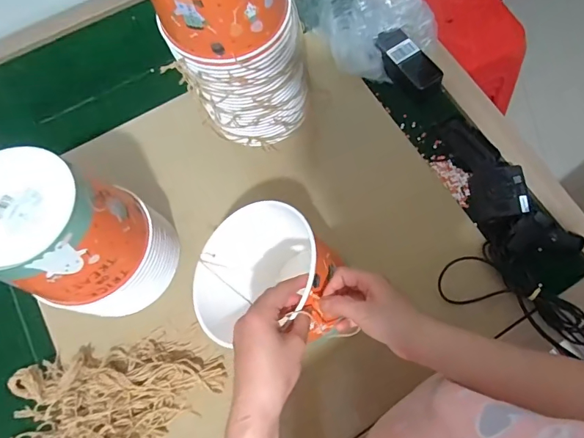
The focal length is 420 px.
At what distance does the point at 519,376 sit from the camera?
0.337m

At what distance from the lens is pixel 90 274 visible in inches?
19.96

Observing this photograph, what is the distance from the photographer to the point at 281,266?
0.631 meters

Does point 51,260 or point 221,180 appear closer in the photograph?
point 51,260

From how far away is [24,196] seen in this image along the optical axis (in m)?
0.476

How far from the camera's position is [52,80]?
0.825 m

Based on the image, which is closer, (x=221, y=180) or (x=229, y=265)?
(x=229, y=265)

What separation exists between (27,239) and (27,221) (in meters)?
0.021

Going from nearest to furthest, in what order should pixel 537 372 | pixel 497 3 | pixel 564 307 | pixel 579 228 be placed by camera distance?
pixel 537 372
pixel 564 307
pixel 579 228
pixel 497 3

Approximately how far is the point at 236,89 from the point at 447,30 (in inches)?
25.90

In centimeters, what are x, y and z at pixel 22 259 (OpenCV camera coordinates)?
(-25.2, 3.8, 44.7)

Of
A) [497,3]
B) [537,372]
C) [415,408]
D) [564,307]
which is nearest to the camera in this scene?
[537,372]

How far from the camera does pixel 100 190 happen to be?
0.505m

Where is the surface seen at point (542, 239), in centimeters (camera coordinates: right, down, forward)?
(35.9, 3.0, 56.1)

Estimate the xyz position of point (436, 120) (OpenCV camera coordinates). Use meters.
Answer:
(0.241, -0.164, 0.673)

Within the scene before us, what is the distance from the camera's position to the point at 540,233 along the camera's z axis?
0.560m

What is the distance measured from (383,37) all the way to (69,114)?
0.579 metres

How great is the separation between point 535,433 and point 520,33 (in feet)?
3.159

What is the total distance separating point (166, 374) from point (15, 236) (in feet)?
0.812

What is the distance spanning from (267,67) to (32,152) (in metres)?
0.270

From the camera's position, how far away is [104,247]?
50.4 centimetres

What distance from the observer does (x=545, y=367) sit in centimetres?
33.6
